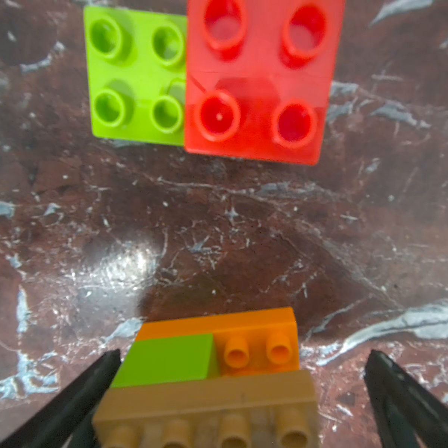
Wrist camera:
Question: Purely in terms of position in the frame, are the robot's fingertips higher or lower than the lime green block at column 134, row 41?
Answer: Lower.

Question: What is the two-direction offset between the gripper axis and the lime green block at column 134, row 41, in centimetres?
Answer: 3.0 centimetres left, 9.8 centimetres up.

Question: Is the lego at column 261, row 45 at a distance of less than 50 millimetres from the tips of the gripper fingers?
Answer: No.

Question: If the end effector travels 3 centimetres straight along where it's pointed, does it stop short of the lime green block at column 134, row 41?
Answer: No.

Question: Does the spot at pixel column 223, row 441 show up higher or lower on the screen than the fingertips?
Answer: Lower.

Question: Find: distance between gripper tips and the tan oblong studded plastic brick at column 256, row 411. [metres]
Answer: ~0.027 metres.

